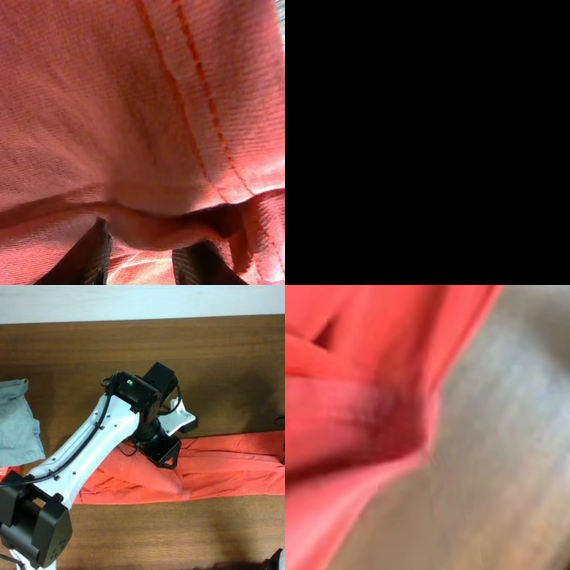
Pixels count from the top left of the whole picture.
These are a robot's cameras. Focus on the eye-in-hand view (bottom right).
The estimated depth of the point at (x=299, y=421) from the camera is 9.0 inches.
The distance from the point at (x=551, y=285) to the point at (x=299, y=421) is 5.9 inches.
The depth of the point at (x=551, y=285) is 10.7 inches.
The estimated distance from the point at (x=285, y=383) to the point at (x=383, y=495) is 3.0 inches.
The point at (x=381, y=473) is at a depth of 9.6 inches.
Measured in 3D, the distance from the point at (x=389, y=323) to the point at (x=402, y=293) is 0.6 inches.
